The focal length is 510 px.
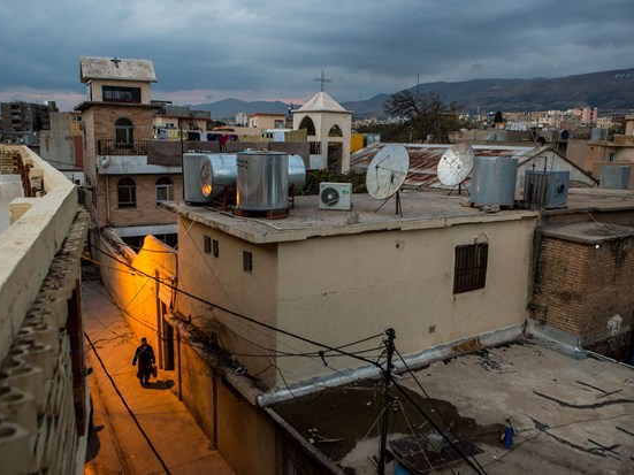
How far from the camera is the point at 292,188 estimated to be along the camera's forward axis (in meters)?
13.0

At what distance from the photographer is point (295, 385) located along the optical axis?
10.3 meters

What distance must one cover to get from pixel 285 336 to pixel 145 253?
9.69 metres

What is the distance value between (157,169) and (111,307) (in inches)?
347

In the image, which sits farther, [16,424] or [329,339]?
[329,339]

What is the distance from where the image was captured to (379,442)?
874 centimetres

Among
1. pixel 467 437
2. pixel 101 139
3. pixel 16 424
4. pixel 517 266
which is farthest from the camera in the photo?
pixel 101 139

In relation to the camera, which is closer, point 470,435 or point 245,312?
point 470,435

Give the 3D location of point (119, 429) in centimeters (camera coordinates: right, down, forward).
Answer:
(-551, 535, 1415)

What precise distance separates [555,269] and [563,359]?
231 centimetres

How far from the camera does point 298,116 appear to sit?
106ft

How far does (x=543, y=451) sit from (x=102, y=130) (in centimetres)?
2761

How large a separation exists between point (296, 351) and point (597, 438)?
5.59 m

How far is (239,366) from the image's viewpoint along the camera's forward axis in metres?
11.5

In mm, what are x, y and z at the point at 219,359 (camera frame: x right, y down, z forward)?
(-2298, 2862, 11959)

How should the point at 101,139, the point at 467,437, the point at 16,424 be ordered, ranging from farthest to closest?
the point at 101,139, the point at 467,437, the point at 16,424

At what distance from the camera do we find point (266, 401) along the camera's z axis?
9.98 meters

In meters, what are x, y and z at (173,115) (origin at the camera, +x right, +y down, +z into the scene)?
(-21.33, -18.07, 75.44)

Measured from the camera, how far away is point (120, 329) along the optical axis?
2077cm

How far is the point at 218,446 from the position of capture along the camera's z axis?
514 inches

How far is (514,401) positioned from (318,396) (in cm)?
388

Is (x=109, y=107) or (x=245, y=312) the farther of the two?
(x=109, y=107)

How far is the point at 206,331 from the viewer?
13.3m
